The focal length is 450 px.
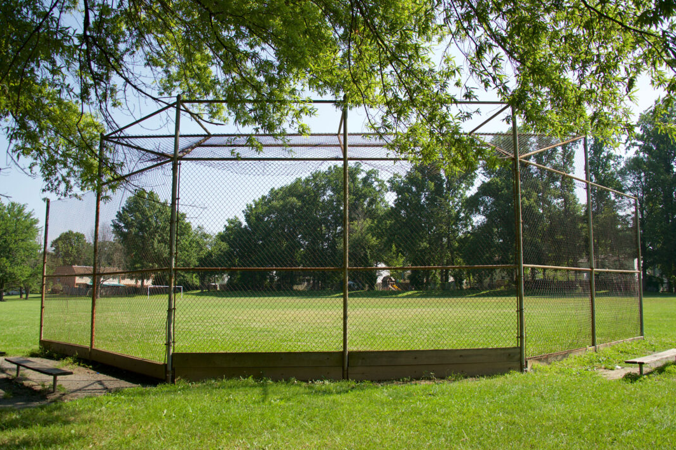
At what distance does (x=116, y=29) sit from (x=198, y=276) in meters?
4.35

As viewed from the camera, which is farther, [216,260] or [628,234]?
[628,234]

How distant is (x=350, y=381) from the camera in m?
6.53

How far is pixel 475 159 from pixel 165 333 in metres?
6.03

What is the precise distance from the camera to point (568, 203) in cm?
1225

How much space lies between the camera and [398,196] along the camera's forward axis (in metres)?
7.75

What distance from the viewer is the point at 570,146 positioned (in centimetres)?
3008

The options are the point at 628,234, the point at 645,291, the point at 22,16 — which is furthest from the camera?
the point at 645,291

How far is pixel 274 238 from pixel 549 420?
474 cm

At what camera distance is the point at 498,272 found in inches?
332

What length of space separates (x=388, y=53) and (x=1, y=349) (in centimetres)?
1113

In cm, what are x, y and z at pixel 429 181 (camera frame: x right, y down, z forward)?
(167, -79, 828)

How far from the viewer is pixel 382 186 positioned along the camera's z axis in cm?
766

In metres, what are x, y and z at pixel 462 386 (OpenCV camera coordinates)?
(1.67, 2.17, 6.10)

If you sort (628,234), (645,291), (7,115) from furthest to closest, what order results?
1. (645,291)
2. (628,234)
3. (7,115)

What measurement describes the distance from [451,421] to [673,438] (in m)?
1.96

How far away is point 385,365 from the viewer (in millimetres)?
6787

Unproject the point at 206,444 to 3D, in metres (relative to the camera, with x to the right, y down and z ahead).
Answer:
(-1.20, 2.01, 4.16)

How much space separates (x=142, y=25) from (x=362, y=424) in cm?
715

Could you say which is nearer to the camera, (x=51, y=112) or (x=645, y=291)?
(x=51, y=112)

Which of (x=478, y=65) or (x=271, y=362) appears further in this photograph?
(x=271, y=362)

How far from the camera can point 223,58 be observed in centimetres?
740

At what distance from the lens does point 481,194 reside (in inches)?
348
